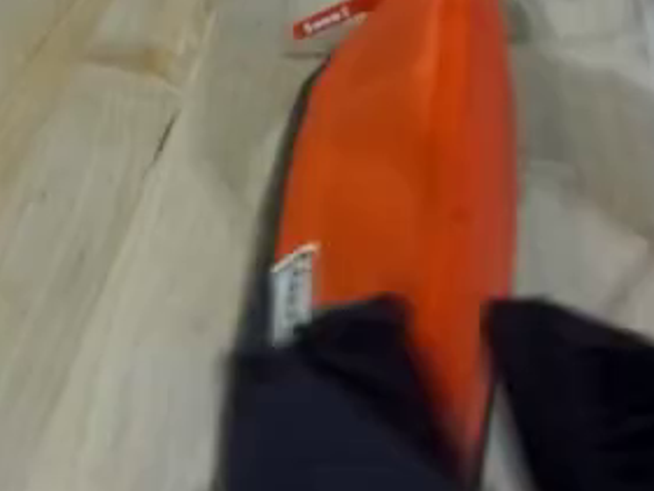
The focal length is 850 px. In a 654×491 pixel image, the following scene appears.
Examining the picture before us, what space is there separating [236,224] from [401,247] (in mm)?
113

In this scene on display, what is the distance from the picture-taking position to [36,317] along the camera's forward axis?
273 mm

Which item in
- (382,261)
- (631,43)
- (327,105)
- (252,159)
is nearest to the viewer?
(382,261)

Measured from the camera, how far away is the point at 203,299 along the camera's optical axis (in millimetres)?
295

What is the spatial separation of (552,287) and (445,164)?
0.439ft

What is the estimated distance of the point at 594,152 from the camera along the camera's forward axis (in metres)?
0.405

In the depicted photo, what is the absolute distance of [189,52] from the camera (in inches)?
14.82

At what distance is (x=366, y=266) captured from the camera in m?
0.226

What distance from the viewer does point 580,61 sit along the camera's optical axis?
450 millimetres

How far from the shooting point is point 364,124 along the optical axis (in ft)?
0.839

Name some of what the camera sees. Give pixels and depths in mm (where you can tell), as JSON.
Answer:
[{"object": "red tag", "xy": [331, 19]}, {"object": "small white label", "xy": [294, 294], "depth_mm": 240}]

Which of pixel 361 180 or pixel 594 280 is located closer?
pixel 361 180

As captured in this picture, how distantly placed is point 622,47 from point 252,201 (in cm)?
24.7

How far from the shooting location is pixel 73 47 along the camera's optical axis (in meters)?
0.360

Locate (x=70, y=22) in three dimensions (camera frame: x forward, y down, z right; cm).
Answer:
(37.0, -10.0, -11.4)

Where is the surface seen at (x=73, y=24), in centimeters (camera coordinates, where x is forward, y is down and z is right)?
(36.9, -9.8, -11.3)

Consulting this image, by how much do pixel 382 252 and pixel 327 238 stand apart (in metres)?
0.022
